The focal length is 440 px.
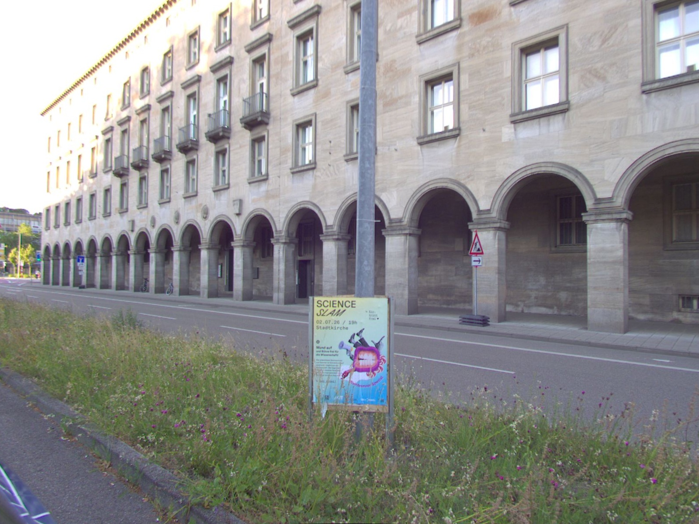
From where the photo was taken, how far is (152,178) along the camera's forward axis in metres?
32.1

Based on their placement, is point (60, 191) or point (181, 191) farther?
point (60, 191)

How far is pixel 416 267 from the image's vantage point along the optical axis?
17.2 m

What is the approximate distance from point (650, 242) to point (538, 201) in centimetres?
398

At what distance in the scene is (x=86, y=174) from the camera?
41.8 metres

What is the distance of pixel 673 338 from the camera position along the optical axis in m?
11.2

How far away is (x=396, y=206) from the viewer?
56.4 ft

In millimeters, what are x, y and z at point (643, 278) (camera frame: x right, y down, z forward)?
(9866, 548, 14610)

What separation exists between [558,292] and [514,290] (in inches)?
65.1

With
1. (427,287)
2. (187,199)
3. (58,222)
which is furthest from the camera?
(58,222)

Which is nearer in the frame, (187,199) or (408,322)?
(408,322)

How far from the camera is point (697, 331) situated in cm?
1221

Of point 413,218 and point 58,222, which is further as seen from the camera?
point 58,222

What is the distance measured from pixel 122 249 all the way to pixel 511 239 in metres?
32.0

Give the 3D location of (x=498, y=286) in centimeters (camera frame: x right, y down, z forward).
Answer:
(492, 80, 1441)

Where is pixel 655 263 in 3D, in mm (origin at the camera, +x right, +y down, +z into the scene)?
(10122, 59, 14417)

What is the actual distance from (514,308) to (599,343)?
6.64 m

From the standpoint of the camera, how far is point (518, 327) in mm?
13431

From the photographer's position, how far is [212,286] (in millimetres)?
26870

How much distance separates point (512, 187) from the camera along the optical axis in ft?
46.5

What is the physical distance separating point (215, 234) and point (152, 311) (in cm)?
882

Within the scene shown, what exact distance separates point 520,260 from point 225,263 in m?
20.8

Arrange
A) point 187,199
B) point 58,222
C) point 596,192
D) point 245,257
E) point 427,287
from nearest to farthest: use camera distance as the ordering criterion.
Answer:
point 596,192 < point 427,287 < point 245,257 < point 187,199 < point 58,222
